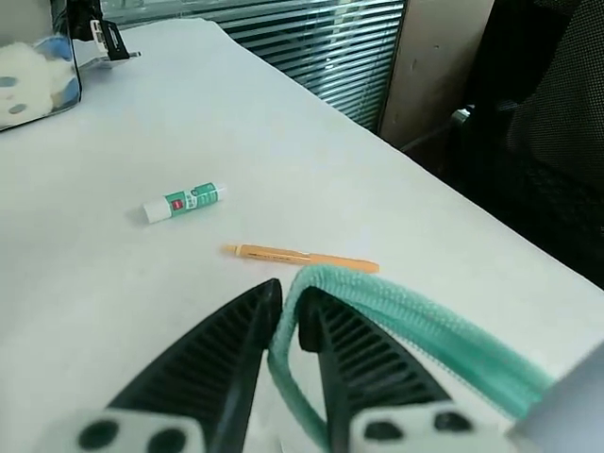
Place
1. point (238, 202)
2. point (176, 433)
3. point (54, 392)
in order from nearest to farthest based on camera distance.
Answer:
point (176, 433) → point (54, 392) → point (238, 202)

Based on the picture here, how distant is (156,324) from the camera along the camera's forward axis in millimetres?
267

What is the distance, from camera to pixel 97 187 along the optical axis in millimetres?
311

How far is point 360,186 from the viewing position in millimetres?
358

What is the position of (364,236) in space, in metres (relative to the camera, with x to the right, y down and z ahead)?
(0.041, 0.007, 0.331)

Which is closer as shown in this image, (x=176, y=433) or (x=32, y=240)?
(x=176, y=433)

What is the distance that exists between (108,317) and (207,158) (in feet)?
0.48

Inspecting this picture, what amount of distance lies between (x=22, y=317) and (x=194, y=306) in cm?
10.1

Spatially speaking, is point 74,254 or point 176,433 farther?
point 74,254

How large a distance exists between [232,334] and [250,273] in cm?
19.1

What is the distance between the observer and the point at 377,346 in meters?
0.10

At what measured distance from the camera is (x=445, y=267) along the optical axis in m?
0.33

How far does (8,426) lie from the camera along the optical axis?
228 mm

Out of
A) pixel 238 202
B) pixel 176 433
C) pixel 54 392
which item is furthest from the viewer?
pixel 238 202

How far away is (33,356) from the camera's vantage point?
0.25 m

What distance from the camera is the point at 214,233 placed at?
1.016 ft

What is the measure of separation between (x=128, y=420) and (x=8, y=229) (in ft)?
0.89

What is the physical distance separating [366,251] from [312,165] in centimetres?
9.1

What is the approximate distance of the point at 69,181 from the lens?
30.9cm

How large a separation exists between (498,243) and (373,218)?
108mm

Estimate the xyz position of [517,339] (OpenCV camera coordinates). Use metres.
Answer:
(0.148, 0.081, 0.309)

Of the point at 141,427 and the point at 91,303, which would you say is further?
the point at 91,303

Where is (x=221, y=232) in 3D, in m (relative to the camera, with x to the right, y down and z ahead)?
(-0.067, 0.004, 0.311)
